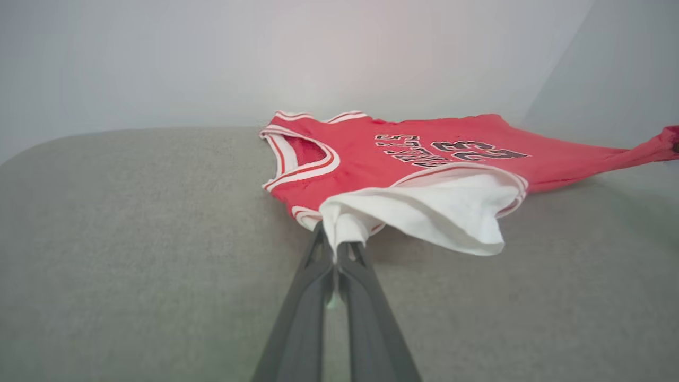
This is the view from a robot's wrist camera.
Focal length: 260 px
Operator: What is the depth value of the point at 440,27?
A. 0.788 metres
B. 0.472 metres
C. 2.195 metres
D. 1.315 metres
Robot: B
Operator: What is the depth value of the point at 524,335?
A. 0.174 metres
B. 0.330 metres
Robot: A
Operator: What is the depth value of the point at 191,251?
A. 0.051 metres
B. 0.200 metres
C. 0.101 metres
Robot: B
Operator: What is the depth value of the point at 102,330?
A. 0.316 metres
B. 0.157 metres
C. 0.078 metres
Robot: B
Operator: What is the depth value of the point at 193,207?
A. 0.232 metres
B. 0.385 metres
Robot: A
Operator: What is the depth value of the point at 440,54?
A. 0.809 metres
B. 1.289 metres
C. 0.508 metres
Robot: C
